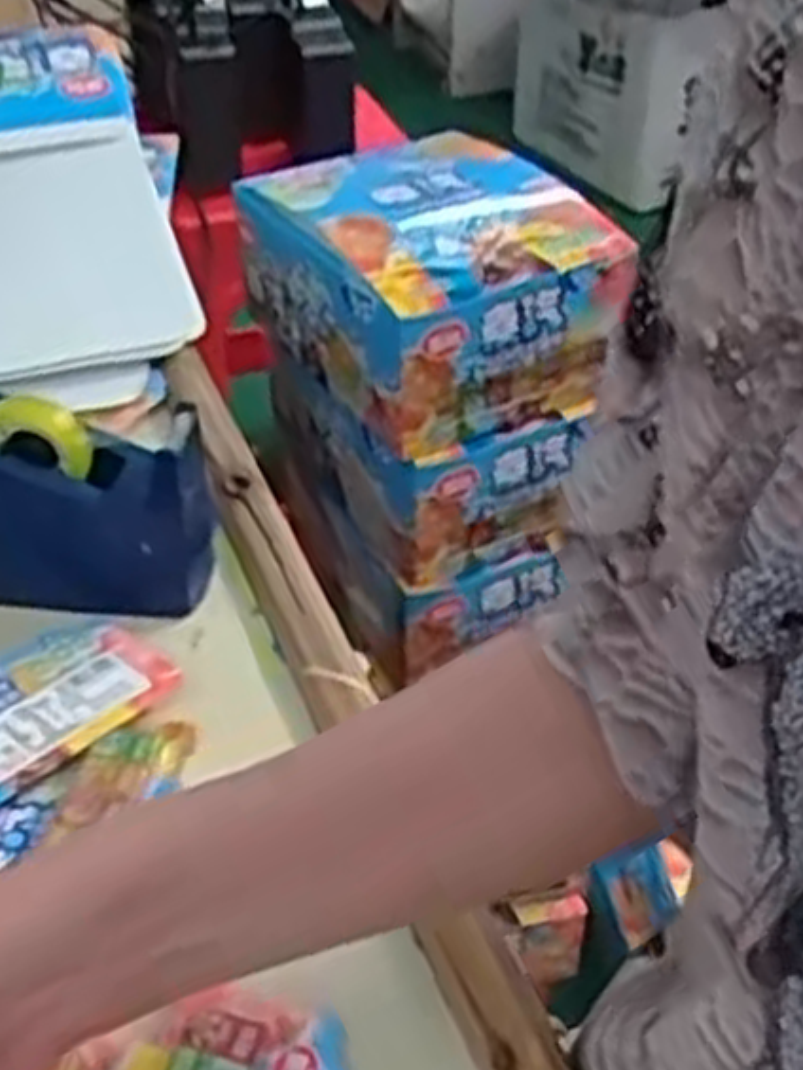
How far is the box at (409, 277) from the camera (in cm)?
83.6
